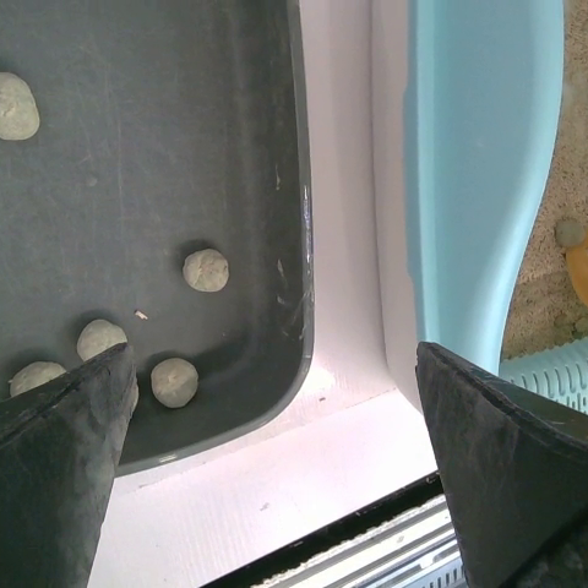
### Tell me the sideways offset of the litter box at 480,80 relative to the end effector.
117 millimeters right

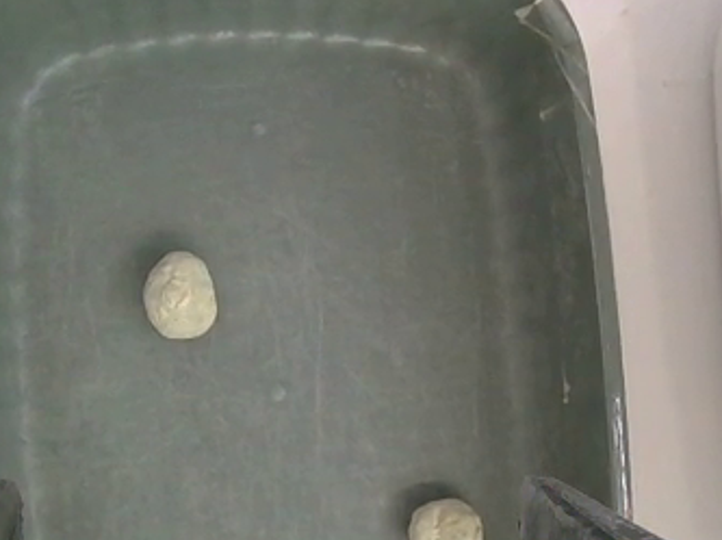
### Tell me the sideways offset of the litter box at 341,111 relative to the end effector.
31 millimeters right

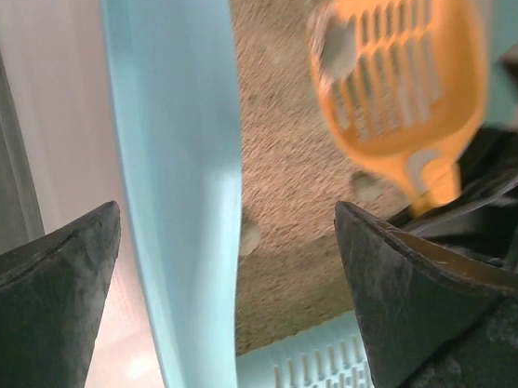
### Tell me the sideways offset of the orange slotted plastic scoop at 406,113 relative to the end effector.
117 millimeters right

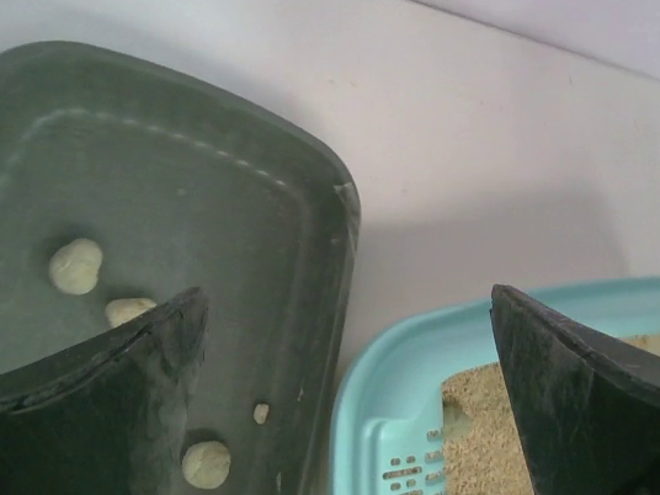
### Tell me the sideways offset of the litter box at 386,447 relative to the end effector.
21 millimeters right

